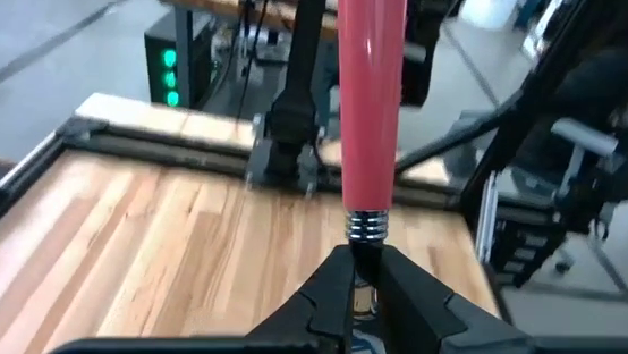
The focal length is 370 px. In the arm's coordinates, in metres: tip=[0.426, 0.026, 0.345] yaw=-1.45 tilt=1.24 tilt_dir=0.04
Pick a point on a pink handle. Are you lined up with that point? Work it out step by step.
Pink handle: pixel (371, 11)
Spot straight below the gripper: (371, 264)
Offset right in the picture ≈ -0.016 m
Offset up in the picture ≈ 0.015 m
Picture right, in the arm's axes = (cos(yaw), sin(yaw)) = (cos(-1.45), sin(-1.45)) = (0.121, -0.993)
Picture up, in the arm's axes = (-sin(yaw), cos(yaw)) = (0.993, 0.121)
Move = offset right × picture right + offset up × picture up = -0.016 × (0.121, -0.993) + 0.015 × (0.993, 0.121) = (0.013, 0.018) m
Goal = tip + move = (0.426, 0.026) + (0.013, 0.018) = (0.439, 0.044) m
Length of the move = √(0.013² + 0.018²) = 0.022 m
Lined up (within 0.02 m)? 0.022 ≥ 0.02, so no
